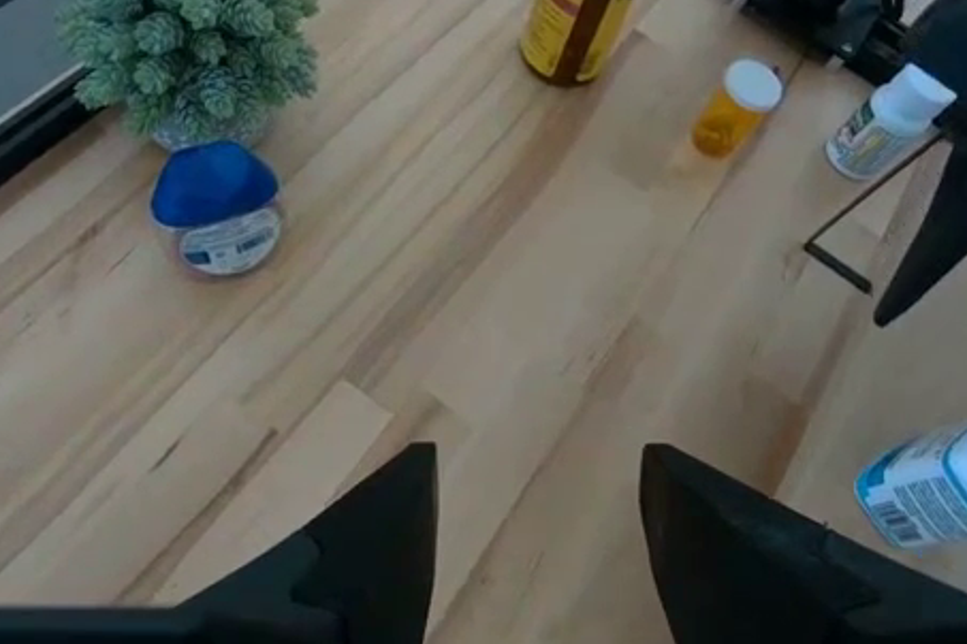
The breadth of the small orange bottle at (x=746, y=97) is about 0.04 m.
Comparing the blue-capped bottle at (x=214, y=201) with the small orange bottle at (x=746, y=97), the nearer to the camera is the blue-capped bottle.
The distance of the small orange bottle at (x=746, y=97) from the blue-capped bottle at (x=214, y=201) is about 0.39 m.
